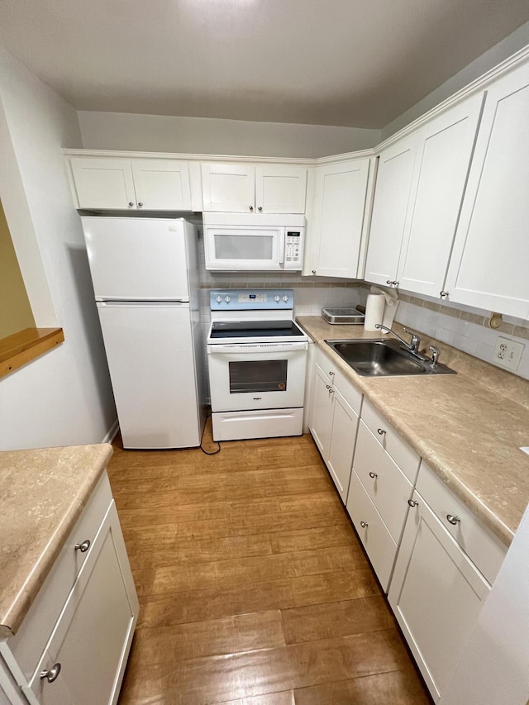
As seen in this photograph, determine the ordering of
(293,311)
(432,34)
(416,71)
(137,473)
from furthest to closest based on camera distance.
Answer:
1. (293,311)
2. (137,473)
3. (416,71)
4. (432,34)

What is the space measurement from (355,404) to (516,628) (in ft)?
3.16

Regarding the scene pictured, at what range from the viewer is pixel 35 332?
1628mm

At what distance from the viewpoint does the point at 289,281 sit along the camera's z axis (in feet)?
8.34

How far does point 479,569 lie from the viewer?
2.43 ft

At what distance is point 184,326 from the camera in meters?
1.96

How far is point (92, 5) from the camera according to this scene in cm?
114

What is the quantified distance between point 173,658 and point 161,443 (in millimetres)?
1299

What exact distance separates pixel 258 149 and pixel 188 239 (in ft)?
3.33

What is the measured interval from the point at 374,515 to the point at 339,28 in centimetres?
221

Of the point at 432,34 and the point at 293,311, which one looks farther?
the point at 293,311

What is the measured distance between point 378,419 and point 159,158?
6.84 feet

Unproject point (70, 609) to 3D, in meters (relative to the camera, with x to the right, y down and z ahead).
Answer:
(-0.48, 0.64, 0.70)

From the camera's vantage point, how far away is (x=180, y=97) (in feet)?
5.94

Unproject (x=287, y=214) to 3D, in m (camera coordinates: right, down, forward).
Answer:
(0.17, -1.01, 2.05)

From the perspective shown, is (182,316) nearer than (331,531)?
No

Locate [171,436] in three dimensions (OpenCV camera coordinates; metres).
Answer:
(-0.73, 0.67, 2.22)

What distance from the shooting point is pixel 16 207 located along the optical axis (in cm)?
150

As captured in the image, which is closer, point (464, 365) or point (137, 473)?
point (464, 365)

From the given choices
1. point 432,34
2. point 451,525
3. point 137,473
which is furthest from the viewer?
point 137,473

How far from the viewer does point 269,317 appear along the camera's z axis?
2516 mm

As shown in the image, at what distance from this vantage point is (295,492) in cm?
188

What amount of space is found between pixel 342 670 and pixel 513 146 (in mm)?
2020
